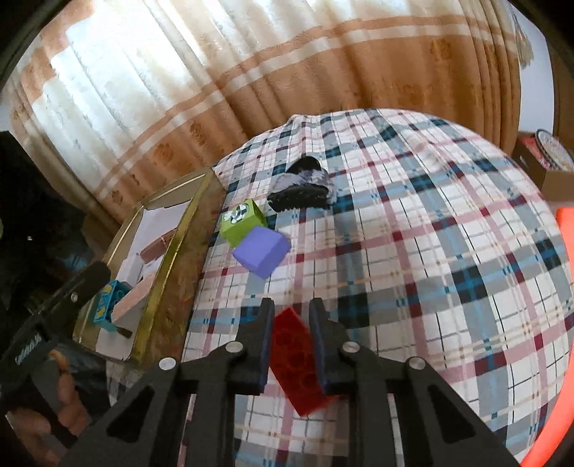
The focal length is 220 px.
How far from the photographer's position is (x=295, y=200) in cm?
21.4

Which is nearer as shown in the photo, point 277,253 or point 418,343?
point 418,343

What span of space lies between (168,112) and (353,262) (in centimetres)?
65.5

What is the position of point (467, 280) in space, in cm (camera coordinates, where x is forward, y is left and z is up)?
(10.6, -11.4, -2.1)

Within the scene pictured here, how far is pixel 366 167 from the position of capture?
0.222 metres

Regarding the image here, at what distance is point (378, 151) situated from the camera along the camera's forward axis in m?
0.231

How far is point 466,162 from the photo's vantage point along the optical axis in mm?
152

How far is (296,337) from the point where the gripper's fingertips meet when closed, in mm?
24

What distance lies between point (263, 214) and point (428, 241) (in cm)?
17.4

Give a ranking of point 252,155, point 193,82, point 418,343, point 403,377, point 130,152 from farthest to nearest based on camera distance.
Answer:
1. point 130,152
2. point 193,82
3. point 252,155
4. point 418,343
5. point 403,377

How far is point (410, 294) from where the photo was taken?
12.4cm

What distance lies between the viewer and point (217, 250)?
246 millimetres

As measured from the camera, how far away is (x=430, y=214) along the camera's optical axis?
0.150 m

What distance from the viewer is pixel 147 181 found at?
716mm

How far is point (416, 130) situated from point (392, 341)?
247 mm

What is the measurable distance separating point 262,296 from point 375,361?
0.123 meters

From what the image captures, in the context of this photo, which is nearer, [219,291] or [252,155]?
[219,291]

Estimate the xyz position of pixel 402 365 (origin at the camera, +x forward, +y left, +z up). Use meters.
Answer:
(0.067, -0.043, -0.045)

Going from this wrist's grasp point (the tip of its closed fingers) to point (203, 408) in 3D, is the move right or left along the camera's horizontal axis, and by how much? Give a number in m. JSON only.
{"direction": "left", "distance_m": 0.026}

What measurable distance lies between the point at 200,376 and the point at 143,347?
0.383ft

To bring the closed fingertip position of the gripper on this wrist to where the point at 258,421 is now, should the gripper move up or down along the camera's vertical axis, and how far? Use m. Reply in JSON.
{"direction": "down", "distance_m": 0.077}

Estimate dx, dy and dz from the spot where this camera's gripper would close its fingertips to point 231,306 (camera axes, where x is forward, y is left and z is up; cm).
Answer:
(5.6, 5.2, -1.5)

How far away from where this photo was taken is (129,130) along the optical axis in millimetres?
518

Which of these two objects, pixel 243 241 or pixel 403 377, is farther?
pixel 243 241

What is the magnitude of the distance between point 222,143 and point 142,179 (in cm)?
38.3

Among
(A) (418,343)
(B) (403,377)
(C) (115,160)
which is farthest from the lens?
(C) (115,160)

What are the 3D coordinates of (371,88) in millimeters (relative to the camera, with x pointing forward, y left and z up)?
(424, -207, 404)
